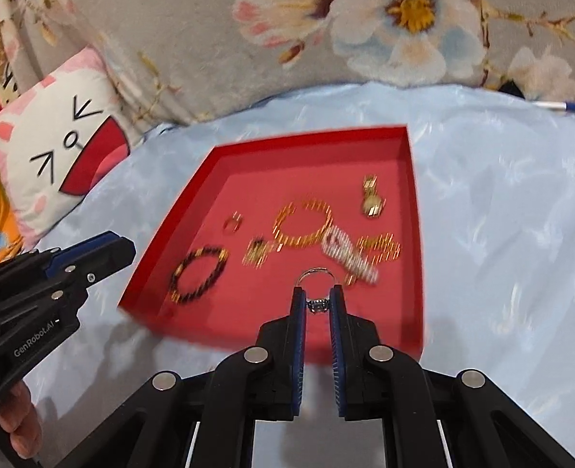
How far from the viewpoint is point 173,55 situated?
0.448m

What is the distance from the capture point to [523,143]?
0.251 meters

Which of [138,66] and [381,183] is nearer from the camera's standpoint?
[381,183]

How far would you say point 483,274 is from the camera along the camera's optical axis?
0.672 feet

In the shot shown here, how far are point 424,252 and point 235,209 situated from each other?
8.43 inches

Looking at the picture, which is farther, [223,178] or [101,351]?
[223,178]

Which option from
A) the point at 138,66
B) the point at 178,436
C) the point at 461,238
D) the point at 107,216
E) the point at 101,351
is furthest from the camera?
the point at 138,66

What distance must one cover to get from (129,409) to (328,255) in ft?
0.736

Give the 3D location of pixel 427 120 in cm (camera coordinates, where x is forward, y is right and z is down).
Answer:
(32.4, 17.3, -14.3)

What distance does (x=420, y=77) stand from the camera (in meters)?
0.376

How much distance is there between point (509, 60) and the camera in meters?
0.286

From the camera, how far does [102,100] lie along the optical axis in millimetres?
510

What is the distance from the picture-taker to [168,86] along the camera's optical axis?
517 mm

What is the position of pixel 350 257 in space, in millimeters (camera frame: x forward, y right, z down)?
(244, 52, 20)

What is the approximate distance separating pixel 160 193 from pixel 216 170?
0.117 meters

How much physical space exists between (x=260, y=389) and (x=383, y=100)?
1.326 feet

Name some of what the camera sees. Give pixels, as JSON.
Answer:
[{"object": "silver ring", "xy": [315, 277]}]

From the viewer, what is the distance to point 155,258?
0.275 m
